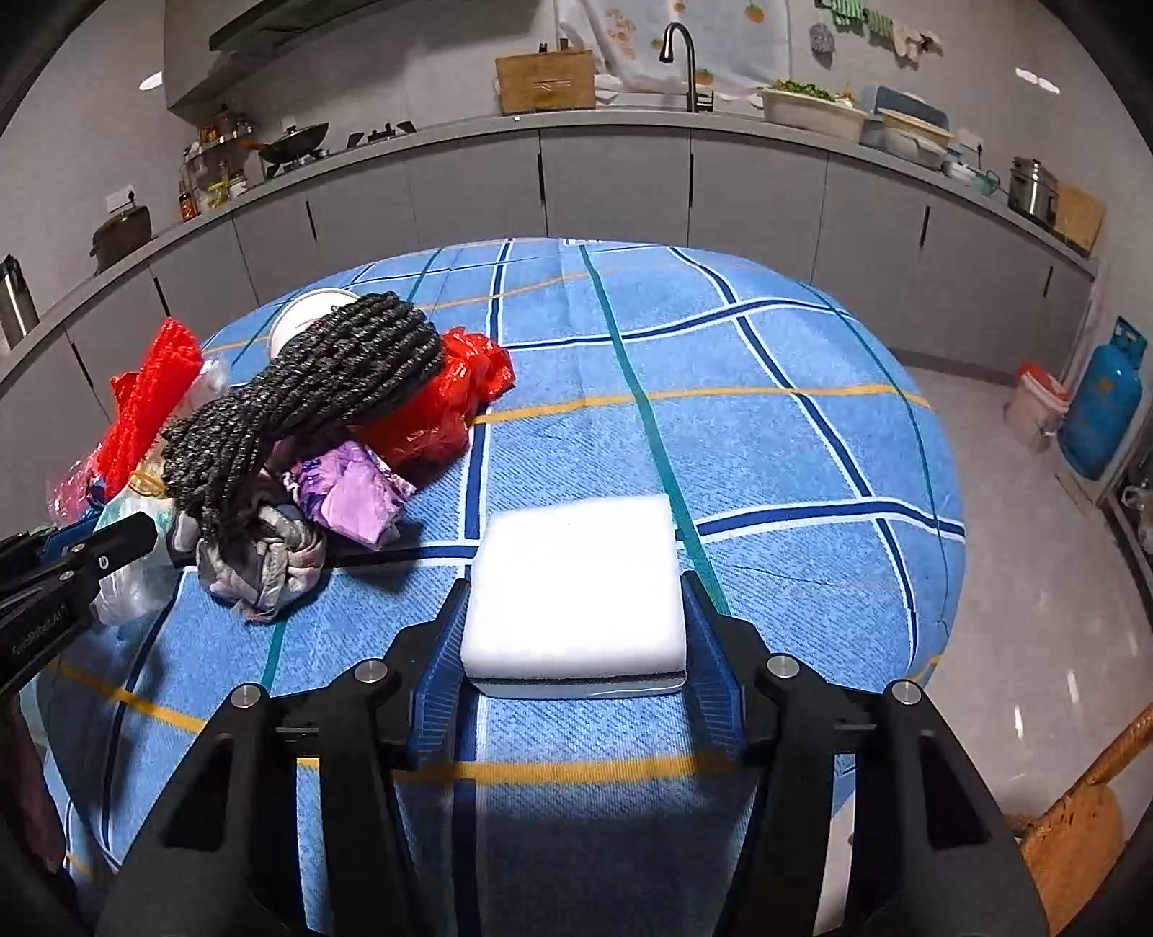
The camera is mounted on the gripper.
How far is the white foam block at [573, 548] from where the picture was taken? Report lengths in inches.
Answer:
The depth is 4.7 inches.
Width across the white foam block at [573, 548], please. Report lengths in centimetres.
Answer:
Probably around 5.4 centimetres.
